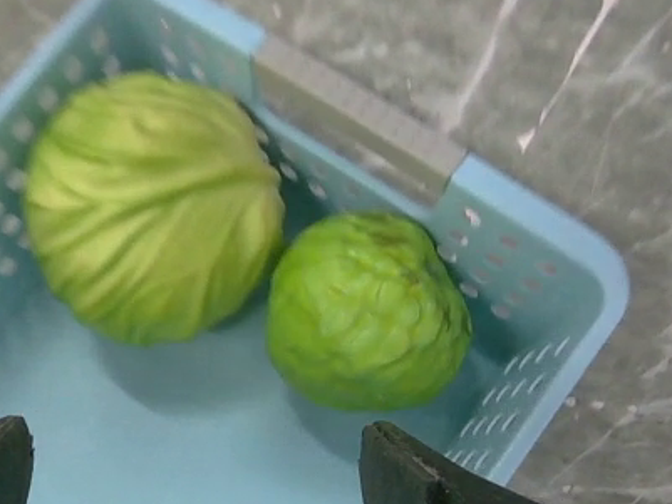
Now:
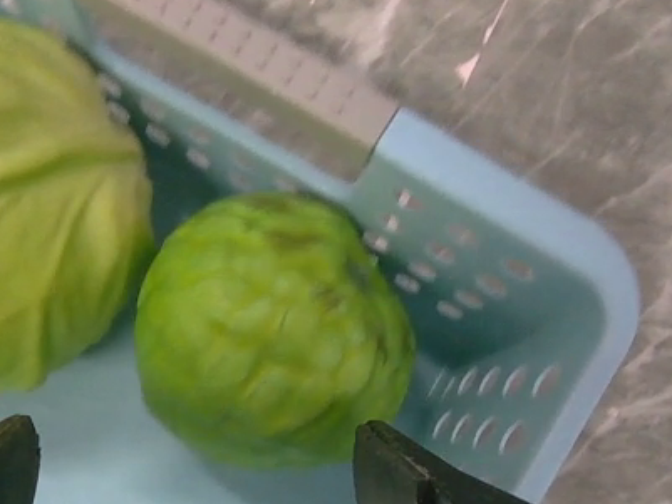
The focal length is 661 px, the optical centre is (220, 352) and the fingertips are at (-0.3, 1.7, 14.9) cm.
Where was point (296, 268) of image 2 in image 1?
[389, 256]
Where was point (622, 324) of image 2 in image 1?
[614, 303]
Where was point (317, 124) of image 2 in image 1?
[410, 160]
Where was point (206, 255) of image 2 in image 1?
[328, 245]
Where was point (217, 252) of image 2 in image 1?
[336, 242]
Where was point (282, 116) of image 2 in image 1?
[386, 157]
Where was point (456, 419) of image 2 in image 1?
[500, 390]
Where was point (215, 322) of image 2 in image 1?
[333, 287]
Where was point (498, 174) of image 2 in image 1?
[542, 207]
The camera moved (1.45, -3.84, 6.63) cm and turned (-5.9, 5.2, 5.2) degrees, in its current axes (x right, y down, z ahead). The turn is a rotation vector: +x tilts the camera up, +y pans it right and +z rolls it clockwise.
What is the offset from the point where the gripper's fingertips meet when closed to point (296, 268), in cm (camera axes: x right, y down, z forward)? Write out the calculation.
Match in image 1: (389, 256)
Lens distortion: small
With the camera's turn undone = (389, 256) rotated by (5.9, -5.2, -5.2) degrees = (317, 175)
Parallax in y = 175 - 268 = -93 px
Pixels from centre = 175 - 352 = -177 px
Depth = (focal length · move down - pixels from centre · move ahead) / parallax = (661 · (-3.84) - (-177) · 6.63) / (-93) = (-2538.24 - (-1173.51)) / (-93) = -1364.73 / (-93) = 14.7 cm
Right of the camera = (x - centre x) · depth / focal length = (296 - 220) · 14.7 / 661 = 1.7 cm
Down from the camera = (y - centre y) · depth / focal length = (268 - 352) · 14.7 / 661 = -1.9 cm
From the fingertips = (right, down, depth) - fingertips = (1.7, -1.9, 14.7) - (-0.3, 1.7, 14.9) = (2.0, -3.6, -0.2) cm
Would the fingertips close on that exact spot? no
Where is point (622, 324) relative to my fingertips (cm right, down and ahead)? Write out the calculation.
Match in image 1: (614, 303)
Lens distortion: small
With the camera's turn undone = (614, 303) rotated by (5.9, -5.2, -5.2) degrees = (533, 206)
Parallax in y = 206 - 324 = -118 px
Pixels from centre = 206 - 352 = -146 px
Depth = (focal length · move down - pixels from centre · move ahead) / parallax = (661 · (-3.84) - (-146) · 6.63) / (-118) = (-2538.24 - (-967.98)) / (-118) = -1570.26 / (-118) = 13.3 cm
Right of the camera = (x - centre x) · depth / focal length = (622 - 220) · 13.3 / 661 = 8.1 cm
Down from the camera = (y - centre y) · depth / focal length = (324 - 352) · 13.3 / 661 = -0.6 cm
From the fingertips = (right, down, depth) - fingertips = (8.1, -0.6, 13.3) - (-0.3, 1.7, 14.9) = (8.4, -2.3, -1.6) cm
Would the fingertips close on that exact spot? no
